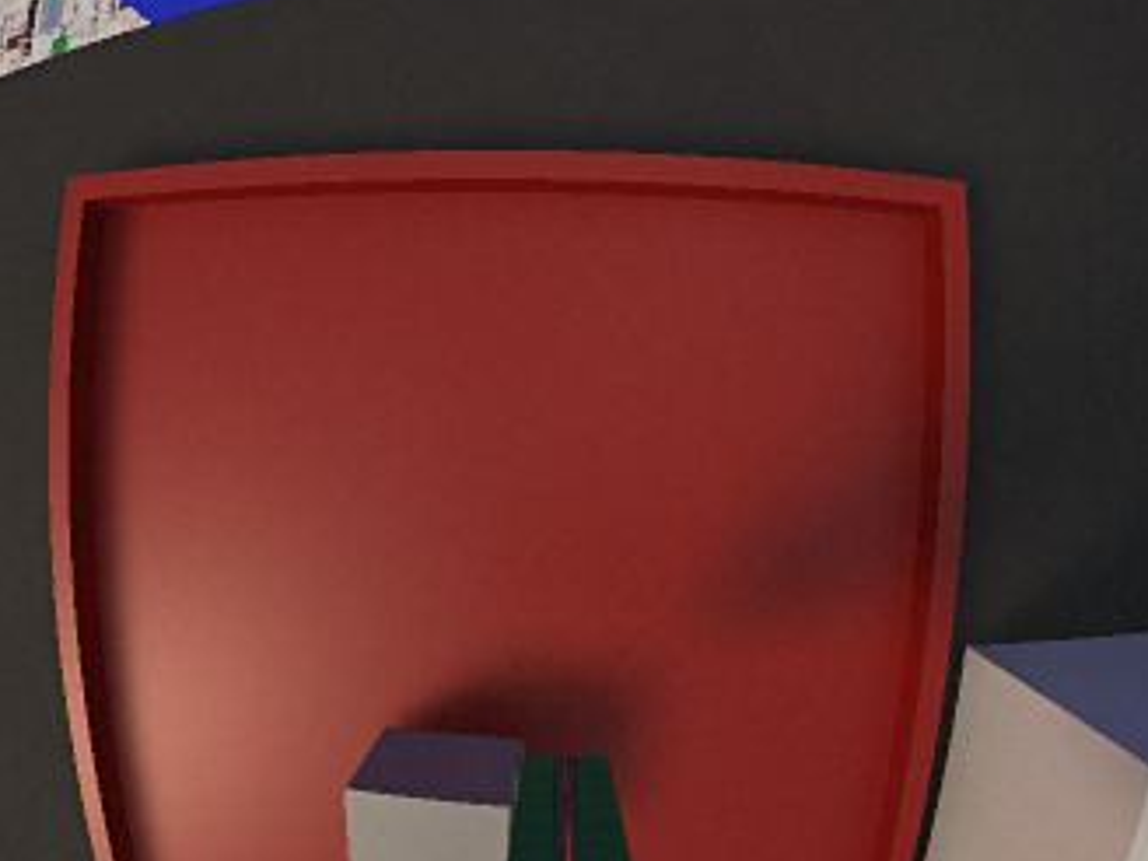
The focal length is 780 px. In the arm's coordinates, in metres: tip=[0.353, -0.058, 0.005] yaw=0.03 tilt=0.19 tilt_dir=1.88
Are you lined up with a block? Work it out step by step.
Block: at (432, 824)
Spot straight below the gripper: (573, 693)
Error right in the image: about -0.027 m
Error up in the image: about -0.016 m
Image right, in the arm's axes = (cos(yaw), sin(yaw)) = (cos(0.03), sin(0.03)) = (1.000, 0.030)
Image up, in the arm's axes = (-sin(yaw), cos(yaw)) = (-0.030, 1.000)
Move = error right * image right + error up * image up = -0.027 * (1.000, 0.030) + (-0.016) * (-0.030, 1.000) = (-0.027, -0.017) m
Target = tip + move = (0.353, -0.058) + (-0.027, -0.017) = (0.326, -0.075) m
Length of the move = sqrt((-0.027)^2 + (-0.017)^2) = 0.032 m
Lined up (within 0.02 m)? 0.032 >= 0.02, so no
